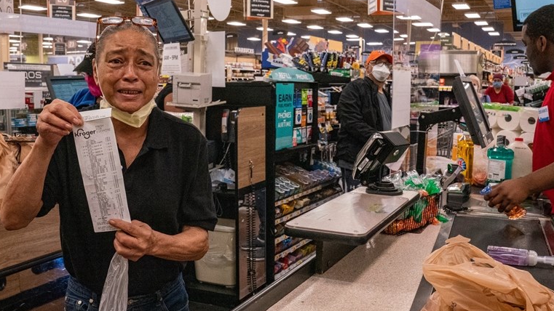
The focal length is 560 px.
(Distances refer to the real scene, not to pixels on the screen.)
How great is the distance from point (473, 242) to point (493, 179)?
101 centimetres

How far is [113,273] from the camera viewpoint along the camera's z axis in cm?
149

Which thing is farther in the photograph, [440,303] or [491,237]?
[491,237]

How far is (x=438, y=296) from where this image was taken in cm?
142

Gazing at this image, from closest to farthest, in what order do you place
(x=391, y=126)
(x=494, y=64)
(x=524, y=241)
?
(x=524, y=241) → (x=391, y=126) → (x=494, y=64)

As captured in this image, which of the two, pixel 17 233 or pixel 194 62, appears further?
pixel 194 62

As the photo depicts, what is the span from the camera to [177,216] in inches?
65.3

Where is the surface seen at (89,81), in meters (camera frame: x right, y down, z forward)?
(-1.14, -0.45, 3.40)

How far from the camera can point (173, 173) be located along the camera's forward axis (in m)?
1.63

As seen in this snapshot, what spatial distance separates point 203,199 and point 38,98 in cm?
524

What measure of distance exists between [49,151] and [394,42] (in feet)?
13.3

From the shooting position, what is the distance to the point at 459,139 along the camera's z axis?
134 inches

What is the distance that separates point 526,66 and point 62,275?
982 cm

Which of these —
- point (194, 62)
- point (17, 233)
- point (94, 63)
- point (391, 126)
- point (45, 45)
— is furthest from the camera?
point (45, 45)

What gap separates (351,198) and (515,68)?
1319cm

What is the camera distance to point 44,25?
27.5 feet

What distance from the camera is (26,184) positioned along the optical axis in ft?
4.83

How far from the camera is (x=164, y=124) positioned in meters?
1.65

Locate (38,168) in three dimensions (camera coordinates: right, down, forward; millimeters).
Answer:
(-621, 35, 1459)

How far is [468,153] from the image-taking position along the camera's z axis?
130 inches

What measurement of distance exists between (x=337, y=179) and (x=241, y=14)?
78.0 feet

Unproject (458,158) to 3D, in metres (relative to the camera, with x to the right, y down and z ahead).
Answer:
(1.08, 0.02, 3.33)

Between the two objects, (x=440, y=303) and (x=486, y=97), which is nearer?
(x=440, y=303)
